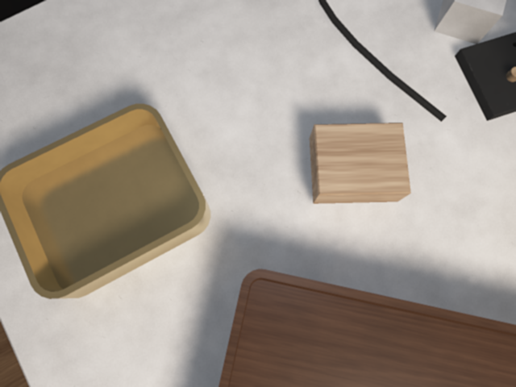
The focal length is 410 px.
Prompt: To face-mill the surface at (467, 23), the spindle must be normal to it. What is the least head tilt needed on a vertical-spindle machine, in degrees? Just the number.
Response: 90

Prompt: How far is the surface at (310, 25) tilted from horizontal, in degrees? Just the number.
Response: 0

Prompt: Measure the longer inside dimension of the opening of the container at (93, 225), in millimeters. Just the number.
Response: 125

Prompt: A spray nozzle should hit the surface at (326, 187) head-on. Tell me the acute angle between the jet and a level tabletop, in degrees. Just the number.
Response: 90

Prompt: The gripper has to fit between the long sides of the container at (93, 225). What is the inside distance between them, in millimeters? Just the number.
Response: 99

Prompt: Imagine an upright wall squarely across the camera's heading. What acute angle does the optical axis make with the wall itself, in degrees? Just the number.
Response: 14

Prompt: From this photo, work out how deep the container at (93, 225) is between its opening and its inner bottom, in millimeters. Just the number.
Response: 30

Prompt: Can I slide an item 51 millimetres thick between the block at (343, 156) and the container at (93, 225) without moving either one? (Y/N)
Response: Y

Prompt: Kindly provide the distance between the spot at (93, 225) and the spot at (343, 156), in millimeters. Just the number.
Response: 203

